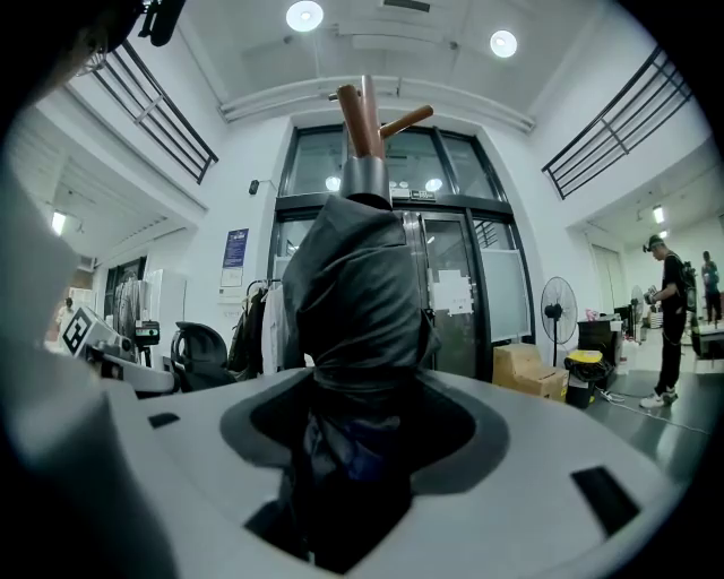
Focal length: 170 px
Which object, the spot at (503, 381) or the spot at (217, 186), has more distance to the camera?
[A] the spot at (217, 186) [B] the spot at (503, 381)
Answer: [A] the spot at (217, 186)
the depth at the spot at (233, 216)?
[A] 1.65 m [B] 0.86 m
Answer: [A] 1.65 m
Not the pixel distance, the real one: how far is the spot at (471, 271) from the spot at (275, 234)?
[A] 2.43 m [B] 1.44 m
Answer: [A] 2.43 m
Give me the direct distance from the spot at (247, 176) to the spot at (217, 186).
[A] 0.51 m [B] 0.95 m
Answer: [A] 0.51 m
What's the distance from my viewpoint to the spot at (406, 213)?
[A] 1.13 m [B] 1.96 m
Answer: [B] 1.96 m
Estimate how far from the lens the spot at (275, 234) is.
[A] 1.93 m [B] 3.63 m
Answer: [A] 1.93 m
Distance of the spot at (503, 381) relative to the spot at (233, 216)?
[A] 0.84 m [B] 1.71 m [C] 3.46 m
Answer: [C] 3.46 m
